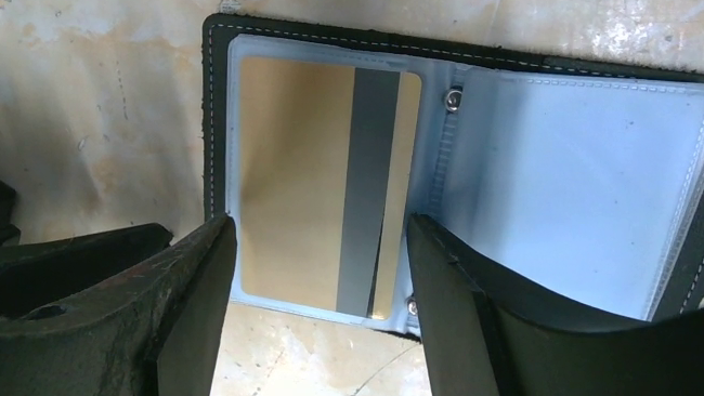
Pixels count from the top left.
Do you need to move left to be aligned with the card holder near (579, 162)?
no
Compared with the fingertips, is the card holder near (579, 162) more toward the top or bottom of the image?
top
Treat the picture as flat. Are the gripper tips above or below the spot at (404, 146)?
below
